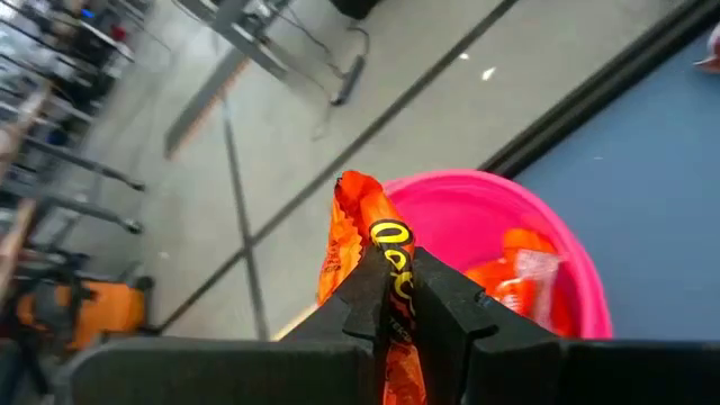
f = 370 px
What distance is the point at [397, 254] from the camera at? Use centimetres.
Somewhere near 9.6 centimetres.
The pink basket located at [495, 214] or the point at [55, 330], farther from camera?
the point at [55, 330]
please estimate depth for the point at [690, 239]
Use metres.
Depth: 0.222 metres.
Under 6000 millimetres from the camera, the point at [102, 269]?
Yes
